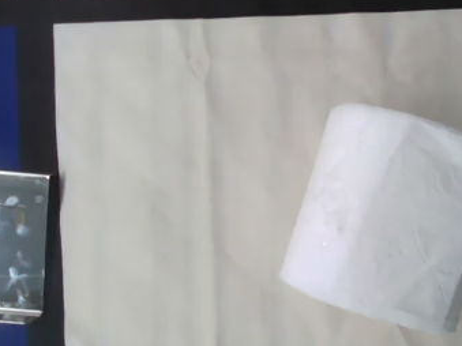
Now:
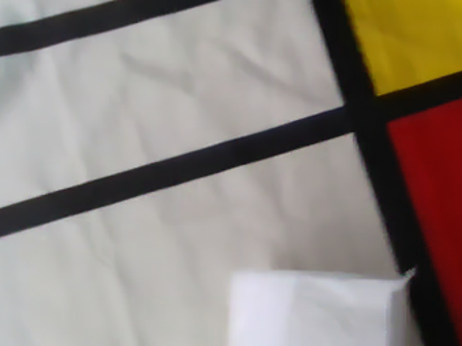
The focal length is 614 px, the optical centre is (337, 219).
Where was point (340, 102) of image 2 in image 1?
out of view
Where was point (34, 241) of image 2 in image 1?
[130, 35]
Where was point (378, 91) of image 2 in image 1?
out of view
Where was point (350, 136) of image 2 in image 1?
out of view
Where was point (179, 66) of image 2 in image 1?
out of view
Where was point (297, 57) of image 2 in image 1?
out of view
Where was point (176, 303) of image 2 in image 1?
[257, 135]
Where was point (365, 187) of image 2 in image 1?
out of view
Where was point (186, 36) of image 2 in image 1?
out of view
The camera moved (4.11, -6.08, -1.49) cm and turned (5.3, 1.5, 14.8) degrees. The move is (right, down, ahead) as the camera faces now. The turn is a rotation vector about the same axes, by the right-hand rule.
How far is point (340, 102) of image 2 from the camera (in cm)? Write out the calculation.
Same point in image 1: out of view, so can't triangulate
Depth: about 45.7 cm
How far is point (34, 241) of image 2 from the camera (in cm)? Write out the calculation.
Same point in image 1: (130, 35)
Lens distortion: small
Without the rotation = (130, 35) rotated by (-5.3, -1.5, -14.8) degrees = (83, 153)
Parallax in y = 153 - 241 = -88 px
Pixels from centre = 153 - 219 = -66 px
Depth = (focal length * move down - pixels from centre * move ahead) / parallax = (614 * (-6.08) - (-66) * (-1.49)) / (-88) = (-3733.12 - 98.34) / (-88) = -3831.46 / (-88) = 43.5 cm
